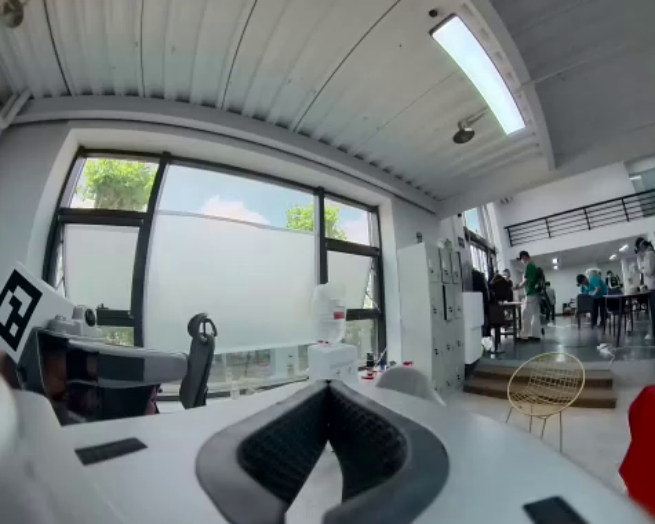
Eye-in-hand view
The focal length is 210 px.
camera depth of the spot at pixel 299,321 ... 2.11 m.
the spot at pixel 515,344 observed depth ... 2.91 m.
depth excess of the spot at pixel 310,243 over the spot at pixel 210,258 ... 0.56 m.
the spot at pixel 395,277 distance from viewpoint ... 2.54 m.
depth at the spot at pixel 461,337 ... 2.34 m.
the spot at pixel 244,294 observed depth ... 1.88 m.
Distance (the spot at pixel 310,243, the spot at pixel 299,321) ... 0.87 m.
